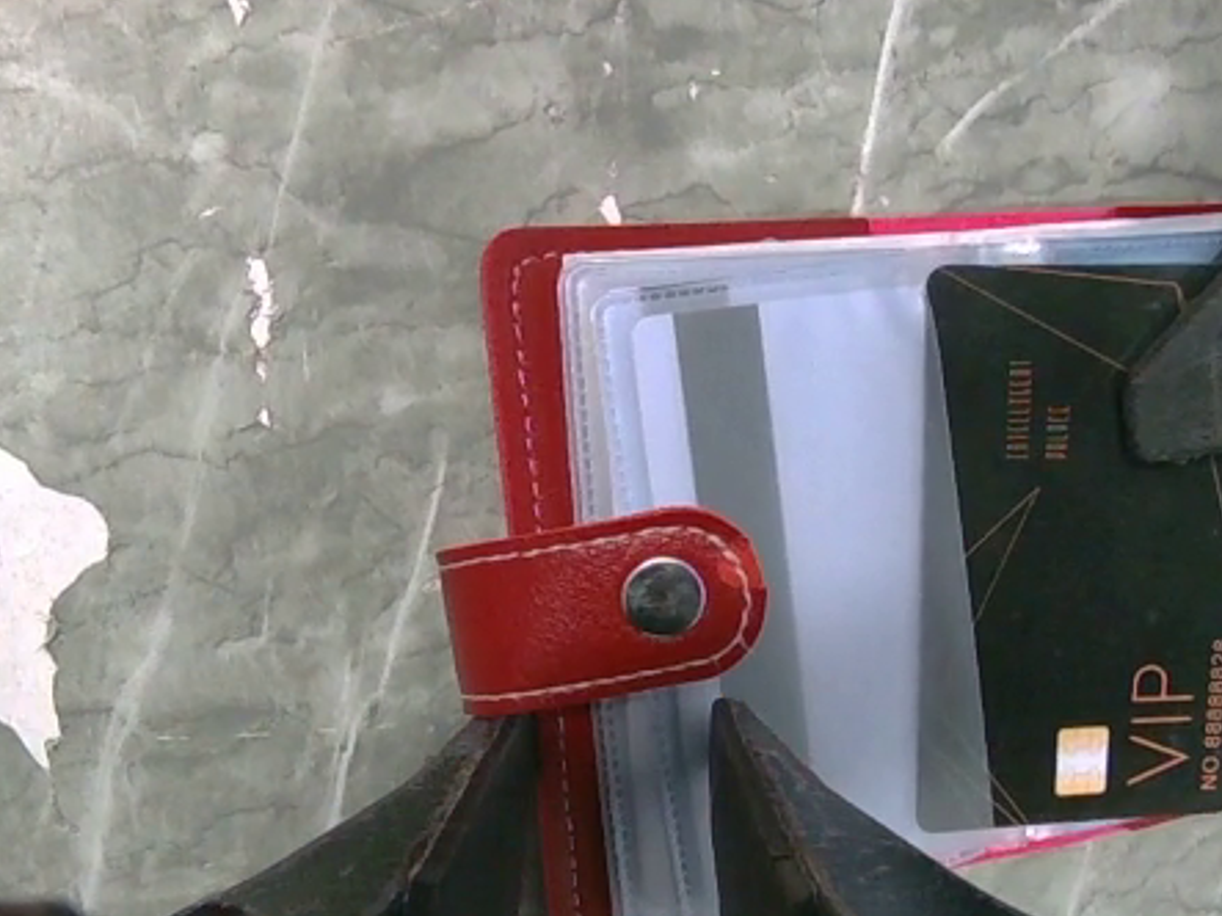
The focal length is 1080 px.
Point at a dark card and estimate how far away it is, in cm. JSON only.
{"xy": [1113, 566], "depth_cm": 16.2}
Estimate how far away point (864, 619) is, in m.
0.158
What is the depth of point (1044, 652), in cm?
16.3
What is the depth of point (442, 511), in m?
0.146
